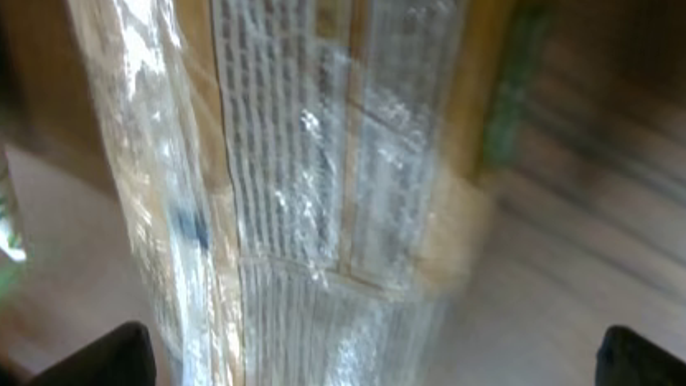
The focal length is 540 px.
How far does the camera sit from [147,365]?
100 mm

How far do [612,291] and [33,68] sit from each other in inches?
6.75

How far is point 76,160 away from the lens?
0.183 m

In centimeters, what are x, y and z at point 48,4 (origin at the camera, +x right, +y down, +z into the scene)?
(-7.9, -5.1, 14.4)

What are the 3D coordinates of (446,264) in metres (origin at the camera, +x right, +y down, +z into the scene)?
(0.026, 0.018, 0.135)

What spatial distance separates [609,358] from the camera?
0.092 metres

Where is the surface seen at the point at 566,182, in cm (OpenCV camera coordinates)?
(4.7, -0.2, 11.0)

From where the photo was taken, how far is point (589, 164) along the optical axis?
0.105 meters

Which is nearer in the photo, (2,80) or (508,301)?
(508,301)

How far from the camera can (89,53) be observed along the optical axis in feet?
0.475

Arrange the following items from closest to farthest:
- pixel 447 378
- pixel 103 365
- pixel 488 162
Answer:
pixel 103 365 < pixel 488 162 < pixel 447 378

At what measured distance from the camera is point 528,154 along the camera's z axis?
110mm

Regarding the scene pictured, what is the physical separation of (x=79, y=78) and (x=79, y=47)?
1.2cm

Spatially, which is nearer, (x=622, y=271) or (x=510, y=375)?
(x=622, y=271)

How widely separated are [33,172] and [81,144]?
3.8 cm

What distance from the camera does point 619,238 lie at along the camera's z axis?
112mm

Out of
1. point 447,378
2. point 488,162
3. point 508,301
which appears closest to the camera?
point 488,162

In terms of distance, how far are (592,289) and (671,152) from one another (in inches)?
1.55

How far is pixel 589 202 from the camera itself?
110 millimetres

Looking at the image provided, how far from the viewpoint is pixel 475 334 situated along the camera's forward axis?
14.7 centimetres

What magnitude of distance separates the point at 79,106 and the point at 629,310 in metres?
0.161

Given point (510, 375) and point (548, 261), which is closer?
point (548, 261)
